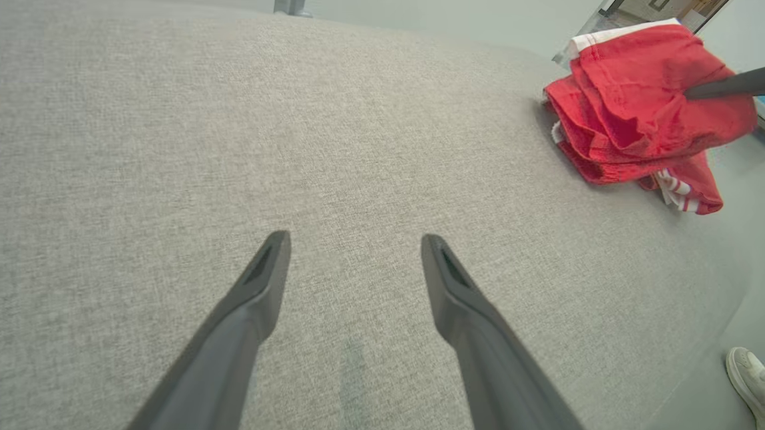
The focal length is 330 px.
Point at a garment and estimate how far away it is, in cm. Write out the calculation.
Location: (635, 110)
Edges: (619, 181), (683, 25)
Apparent size = √((683 − 619)² + (181 − 25)²) = 169 px
Actual size ≈ 15.1 cm
Depth = focal length × actual size / apparent size = 330 × 15.1 / 169 = 29.5 cm
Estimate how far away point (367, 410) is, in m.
0.140
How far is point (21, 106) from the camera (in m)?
0.163
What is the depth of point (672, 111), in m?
0.273
